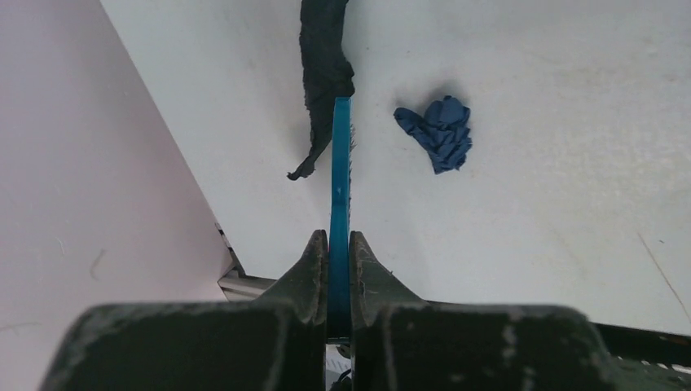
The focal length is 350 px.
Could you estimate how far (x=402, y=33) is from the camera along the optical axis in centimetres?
21.2

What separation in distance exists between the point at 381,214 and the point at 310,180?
0.074 m

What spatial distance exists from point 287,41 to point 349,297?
22.9 cm

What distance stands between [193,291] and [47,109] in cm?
28.3

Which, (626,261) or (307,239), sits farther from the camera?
(307,239)

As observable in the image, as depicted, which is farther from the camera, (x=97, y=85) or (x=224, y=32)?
(x=97, y=85)

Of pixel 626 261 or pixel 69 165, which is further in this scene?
pixel 69 165

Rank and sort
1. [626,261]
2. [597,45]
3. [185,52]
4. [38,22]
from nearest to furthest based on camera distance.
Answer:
[597,45]
[626,261]
[185,52]
[38,22]

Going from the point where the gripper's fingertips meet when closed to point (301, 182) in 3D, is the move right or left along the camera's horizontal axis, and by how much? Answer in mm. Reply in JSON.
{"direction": "left", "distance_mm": 41}

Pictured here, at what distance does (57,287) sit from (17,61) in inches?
9.45

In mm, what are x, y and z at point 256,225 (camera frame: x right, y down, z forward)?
(-105, 33, 403)

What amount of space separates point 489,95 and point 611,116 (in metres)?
0.061

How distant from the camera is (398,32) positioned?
8.40 inches

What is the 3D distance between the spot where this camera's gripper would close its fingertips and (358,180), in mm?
144

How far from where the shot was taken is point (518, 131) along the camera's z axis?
0.205 meters

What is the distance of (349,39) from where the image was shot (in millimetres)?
233

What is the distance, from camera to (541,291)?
0.821ft

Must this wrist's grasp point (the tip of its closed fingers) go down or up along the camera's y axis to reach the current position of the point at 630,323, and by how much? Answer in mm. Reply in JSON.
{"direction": "down", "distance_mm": 65}

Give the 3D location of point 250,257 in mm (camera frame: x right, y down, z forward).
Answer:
(-124, 78, 448)

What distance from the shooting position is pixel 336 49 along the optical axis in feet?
0.758

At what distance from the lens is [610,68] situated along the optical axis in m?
0.169

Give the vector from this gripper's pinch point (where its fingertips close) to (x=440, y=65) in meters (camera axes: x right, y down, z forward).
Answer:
(0.058, -0.097, 0.061)

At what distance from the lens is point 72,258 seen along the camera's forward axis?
0.389m

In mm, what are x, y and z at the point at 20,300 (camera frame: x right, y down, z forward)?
(-333, 105, 355)

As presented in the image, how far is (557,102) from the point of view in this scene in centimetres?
18.7

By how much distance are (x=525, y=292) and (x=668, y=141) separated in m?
0.133

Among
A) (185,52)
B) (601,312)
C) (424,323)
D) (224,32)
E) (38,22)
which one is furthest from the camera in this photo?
(38,22)
